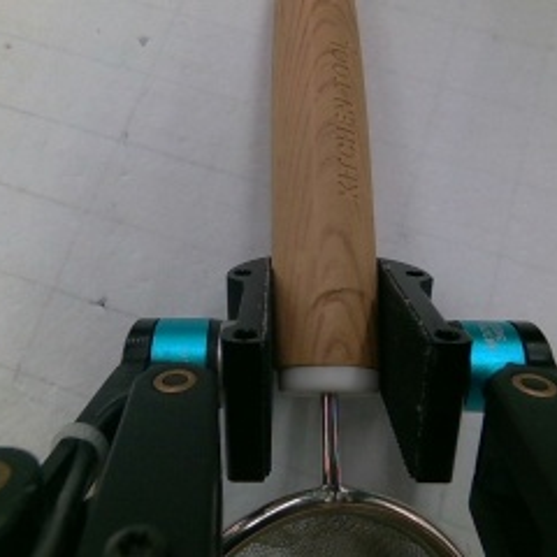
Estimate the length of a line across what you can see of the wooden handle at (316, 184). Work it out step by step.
Real size ≈ 1.8 cm
Edges: (272, 184), (370, 184)
Apparent size = 370 - 272 = 98 px
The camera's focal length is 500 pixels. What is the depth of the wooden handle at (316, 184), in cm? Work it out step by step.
Distance from the camera = focal length × real size / apparent size = 500 × 1.8 / 98 = 9.2 cm
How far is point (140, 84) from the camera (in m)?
0.126
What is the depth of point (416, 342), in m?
0.072
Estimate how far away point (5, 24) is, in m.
0.131
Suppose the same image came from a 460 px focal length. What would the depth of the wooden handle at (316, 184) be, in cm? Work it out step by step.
Distance from the camera = focal length × real size / apparent size = 460 × 1.8 / 98 = 8.4 cm
